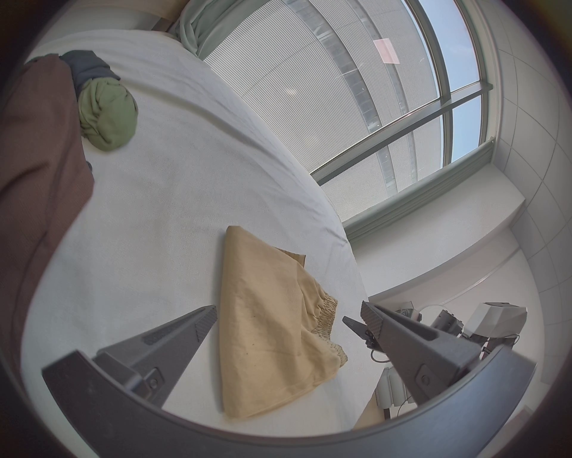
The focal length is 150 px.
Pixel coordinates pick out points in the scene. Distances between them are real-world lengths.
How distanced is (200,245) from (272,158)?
51.9 cm

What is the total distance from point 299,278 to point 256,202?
0.645 feet

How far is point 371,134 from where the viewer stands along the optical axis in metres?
1.136

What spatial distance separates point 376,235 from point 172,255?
2162mm

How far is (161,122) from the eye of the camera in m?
0.197

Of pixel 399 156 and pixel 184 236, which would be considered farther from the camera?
pixel 399 156

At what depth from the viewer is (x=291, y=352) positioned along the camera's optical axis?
0.158 m

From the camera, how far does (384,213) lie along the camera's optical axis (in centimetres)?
164.6

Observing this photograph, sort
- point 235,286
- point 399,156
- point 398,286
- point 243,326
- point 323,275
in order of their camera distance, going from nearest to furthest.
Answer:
point 243,326
point 235,286
point 323,275
point 399,156
point 398,286

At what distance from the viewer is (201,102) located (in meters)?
0.330

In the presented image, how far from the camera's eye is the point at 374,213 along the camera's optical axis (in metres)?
1.620

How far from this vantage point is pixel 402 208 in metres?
1.605

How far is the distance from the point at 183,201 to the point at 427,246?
2229 millimetres

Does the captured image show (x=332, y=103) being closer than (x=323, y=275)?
No

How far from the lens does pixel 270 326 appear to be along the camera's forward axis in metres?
0.162

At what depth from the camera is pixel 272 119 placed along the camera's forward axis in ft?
3.273

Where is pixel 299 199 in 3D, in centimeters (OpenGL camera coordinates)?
(5.6, 12.3, -63.0)

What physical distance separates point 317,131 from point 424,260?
1818 millimetres

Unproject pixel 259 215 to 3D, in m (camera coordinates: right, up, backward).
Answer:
(-0.059, 0.030, -0.335)

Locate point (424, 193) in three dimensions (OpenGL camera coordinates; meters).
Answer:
(1.661, 0.434, -1.440)

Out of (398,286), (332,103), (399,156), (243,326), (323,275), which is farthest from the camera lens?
(398,286)

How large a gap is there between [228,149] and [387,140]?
1361 mm

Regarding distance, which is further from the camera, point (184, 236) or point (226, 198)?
point (226, 198)
